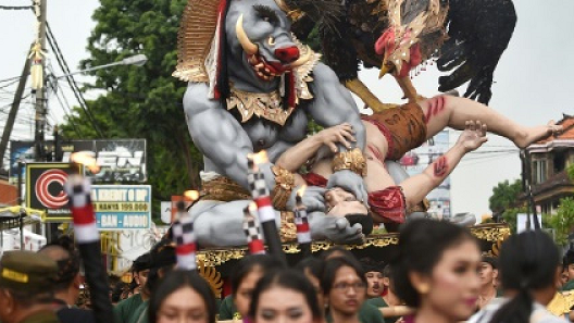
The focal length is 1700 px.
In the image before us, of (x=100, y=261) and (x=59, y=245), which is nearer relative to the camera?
(x=100, y=261)

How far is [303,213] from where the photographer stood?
10095mm

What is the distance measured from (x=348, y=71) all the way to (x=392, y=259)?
11069mm

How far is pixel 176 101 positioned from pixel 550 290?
99.2 ft

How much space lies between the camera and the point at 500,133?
16.7m

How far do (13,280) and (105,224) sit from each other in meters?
28.7

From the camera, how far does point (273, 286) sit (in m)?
6.68

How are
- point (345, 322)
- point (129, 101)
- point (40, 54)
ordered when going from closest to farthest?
point (345, 322)
point (40, 54)
point (129, 101)

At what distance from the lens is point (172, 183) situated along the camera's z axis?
44.6m

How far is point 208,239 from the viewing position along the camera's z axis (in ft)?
48.8

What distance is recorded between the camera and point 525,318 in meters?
6.52

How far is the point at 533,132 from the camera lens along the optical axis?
16525mm

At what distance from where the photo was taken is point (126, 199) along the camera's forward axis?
36.1m

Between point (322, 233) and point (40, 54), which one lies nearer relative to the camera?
point (322, 233)

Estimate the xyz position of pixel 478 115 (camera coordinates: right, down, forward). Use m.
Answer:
(1.89, -0.45, 16.67)

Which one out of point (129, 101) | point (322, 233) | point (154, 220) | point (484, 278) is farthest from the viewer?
point (154, 220)

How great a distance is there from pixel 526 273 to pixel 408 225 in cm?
65

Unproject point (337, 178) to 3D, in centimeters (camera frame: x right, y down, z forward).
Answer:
(44, 15, 1486)

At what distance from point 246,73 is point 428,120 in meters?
2.32

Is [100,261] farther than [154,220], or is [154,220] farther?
[154,220]

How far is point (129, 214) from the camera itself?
35.8 metres

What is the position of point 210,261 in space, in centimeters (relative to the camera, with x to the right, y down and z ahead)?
(-66, 86, 1459)

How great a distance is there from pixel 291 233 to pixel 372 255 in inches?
30.6
